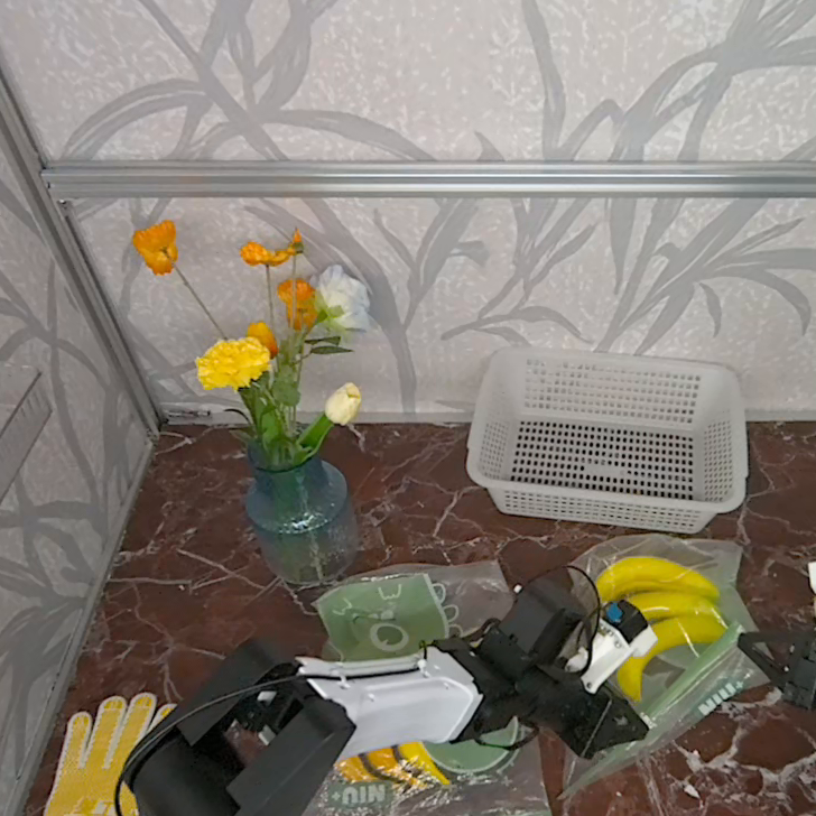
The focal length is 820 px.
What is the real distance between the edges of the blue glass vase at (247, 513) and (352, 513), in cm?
12.2
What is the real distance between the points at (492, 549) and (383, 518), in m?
0.16
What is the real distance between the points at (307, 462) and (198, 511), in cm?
28.6
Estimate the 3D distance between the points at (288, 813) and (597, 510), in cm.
63.6
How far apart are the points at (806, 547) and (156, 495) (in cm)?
88.7
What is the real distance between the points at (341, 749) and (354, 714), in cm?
2.9
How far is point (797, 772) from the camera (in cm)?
89.7
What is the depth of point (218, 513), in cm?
112.8
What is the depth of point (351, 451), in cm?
120.3
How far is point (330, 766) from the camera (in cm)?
49.9
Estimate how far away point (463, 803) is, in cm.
87.2
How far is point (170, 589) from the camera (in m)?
1.05
